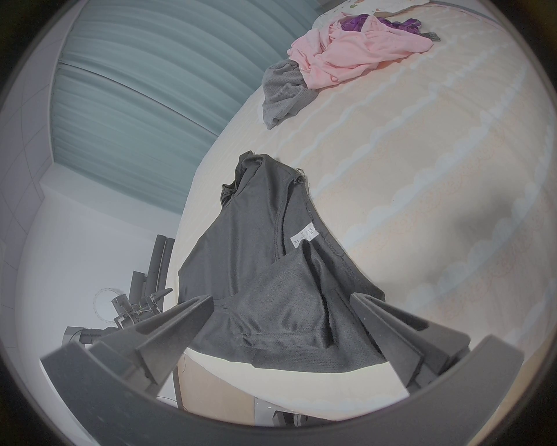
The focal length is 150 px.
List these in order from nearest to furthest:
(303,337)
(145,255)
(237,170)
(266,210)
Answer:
(303,337)
(266,210)
(237,170)
(145,255)

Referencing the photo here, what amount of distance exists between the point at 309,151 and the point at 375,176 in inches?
4.64

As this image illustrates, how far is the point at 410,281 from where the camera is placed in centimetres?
8.8

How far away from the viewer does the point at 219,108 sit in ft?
3.83

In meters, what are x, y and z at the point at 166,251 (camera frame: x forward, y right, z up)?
(1.952, -1.697, -0.427)

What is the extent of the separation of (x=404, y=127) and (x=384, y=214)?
107 millimetres

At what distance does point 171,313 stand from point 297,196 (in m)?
0.18

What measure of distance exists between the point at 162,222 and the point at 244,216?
269.2cm

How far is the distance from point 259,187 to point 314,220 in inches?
5.51

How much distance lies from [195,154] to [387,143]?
193.1cm

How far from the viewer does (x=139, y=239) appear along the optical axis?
179.9 centimetres

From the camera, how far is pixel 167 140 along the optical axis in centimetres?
131.8

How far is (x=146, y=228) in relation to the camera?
1.93 metres

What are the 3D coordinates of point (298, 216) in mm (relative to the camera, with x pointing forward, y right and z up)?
(190, 25, 8)

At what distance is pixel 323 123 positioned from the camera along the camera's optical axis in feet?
0.71

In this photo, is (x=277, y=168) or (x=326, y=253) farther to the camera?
(x=277, y=168)

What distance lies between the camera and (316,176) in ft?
0.64

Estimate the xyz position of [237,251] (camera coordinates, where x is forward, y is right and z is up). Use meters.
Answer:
(0.261, -0.073, -0.050)

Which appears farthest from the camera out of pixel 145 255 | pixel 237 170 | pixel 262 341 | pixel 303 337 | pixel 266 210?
pixel 145 255

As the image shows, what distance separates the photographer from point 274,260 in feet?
0.62

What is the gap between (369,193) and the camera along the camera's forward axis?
0.14 meters

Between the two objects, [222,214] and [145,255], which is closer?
[222,214]

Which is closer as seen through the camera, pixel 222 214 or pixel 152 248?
pixel 222 214
